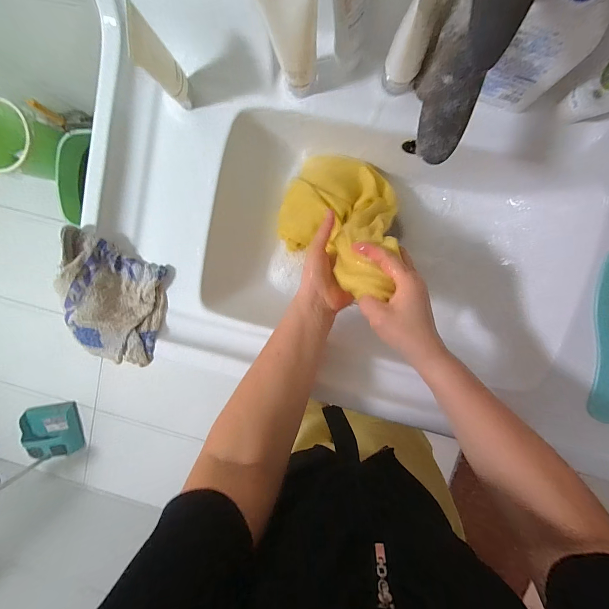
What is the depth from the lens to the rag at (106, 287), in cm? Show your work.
Edge pixels: (54, 282), (165, 316)
Real span across the line of sight ~ 15.8 cm
Span in pixels = sqrt((165 - 54)**2 + (316 - 282)**2) = 116 px
Focal length ~ 310 px
Distance = focal length * real span / span in pixels = 310 * 15.8 / 116 = 42.2 cm
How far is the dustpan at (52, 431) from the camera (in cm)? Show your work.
Edge pixels: (20, 437), (82, 425)
Real span across the line of sight ~ 29.9 cm
Span in pixels = sqrt((82 - 20)**2 + (437 - 425)**2) = 63 px
Distance = focal length * real span / span in pixels = 310 * 29.9 / 63 = 147.1 cm
